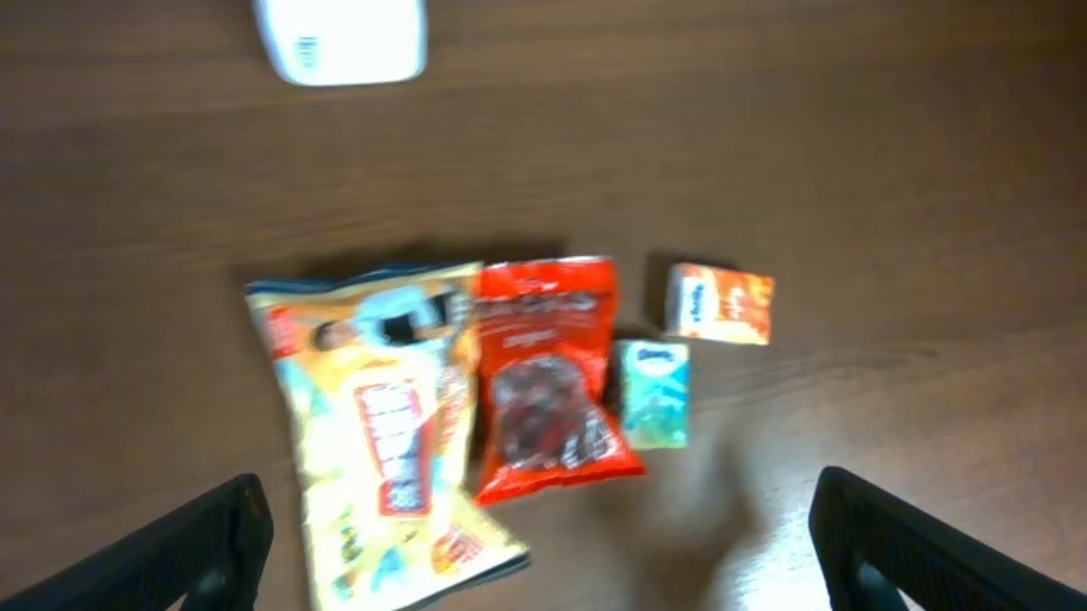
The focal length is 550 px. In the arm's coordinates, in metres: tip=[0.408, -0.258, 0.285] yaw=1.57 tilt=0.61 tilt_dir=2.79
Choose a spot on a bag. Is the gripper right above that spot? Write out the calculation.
Bag: at (549, 299)
Going straight down, the gripper lands at: (445, 408)
Error right in the image ~ 0.066 m
Error up in the image ~ 0.070 m
Image right, in the arm's axes = (cos(yaw), sin(yaw)) = (cos(1.57), sin(1.57)) = (0.001, 1.000)
Image up, in the arm's axes = (-sin(yaw), cos(yaw)) = (-1.000, 0.001)
Move = error right * image right + error up * image up = 0.066 * (0.001, 1.000) + 0.070 * (-1.000, 0.001) = (-0.070, 0.066) m
Goal = tip + move = (0.408, -0.258) + (-0.070, 0.066) = (0.338, -0.192) m
Distance to move = sqrt((-0.070)**2 + 0.066**2) = 0.096 m
Lined up (within 0.02 m)? 0.096 >= 0.02, so no
